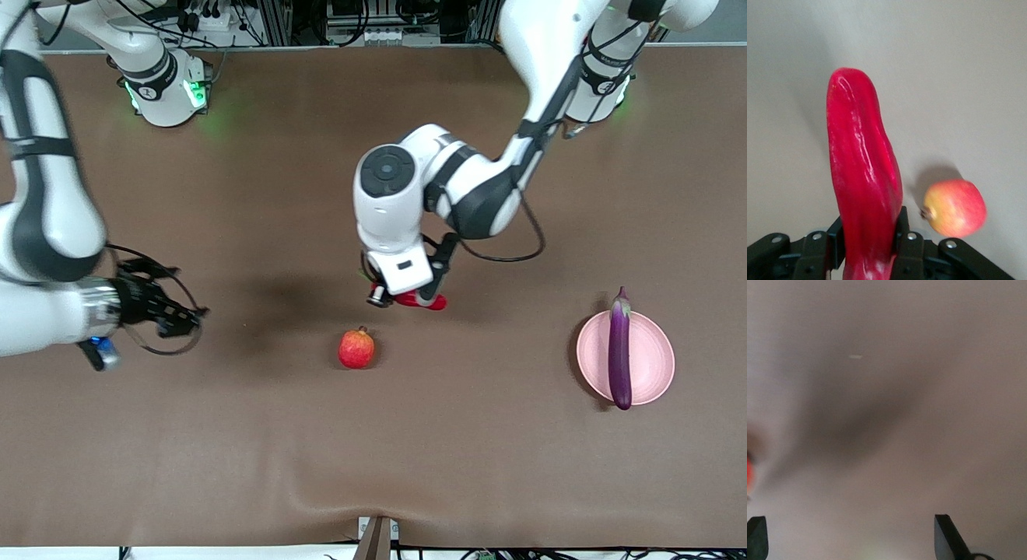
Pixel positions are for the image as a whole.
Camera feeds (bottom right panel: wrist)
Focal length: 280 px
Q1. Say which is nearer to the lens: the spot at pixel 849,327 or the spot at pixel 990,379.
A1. the spot at pixel 849,327

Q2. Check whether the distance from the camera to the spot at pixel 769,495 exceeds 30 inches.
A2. no

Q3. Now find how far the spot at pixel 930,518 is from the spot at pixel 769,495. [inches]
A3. about 12.0 inches

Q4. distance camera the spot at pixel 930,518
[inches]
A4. about 22.2 inches

